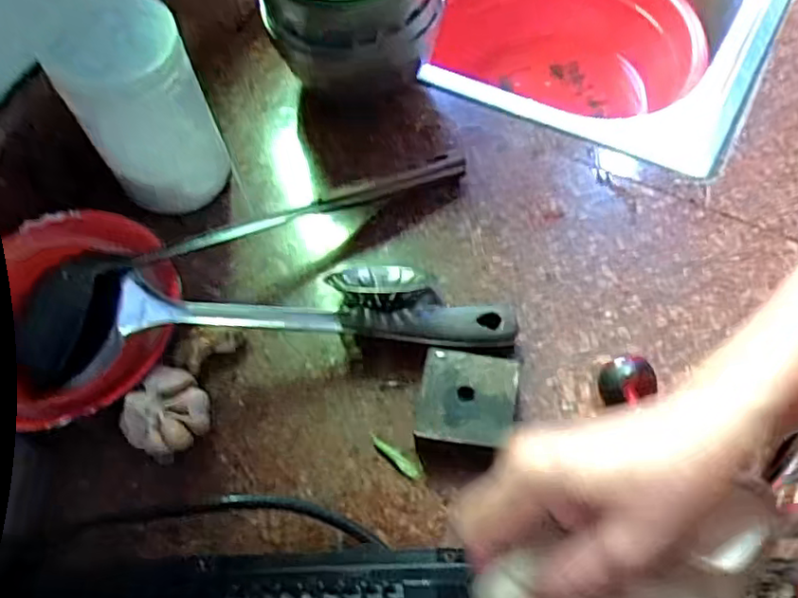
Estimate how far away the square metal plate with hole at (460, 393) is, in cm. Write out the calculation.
Opposite edges: (417, 394), (517, 407)
Physical size: about 6.3 cm
Size in pixels = sqrt((517 - 417)^2 + (407 - 394)^2) = 101 px
Focal length: about 630 px
Distance from the camera = focal length * physical size / size in pixels = 630 * 6.3 / 101 = 39.3 cm
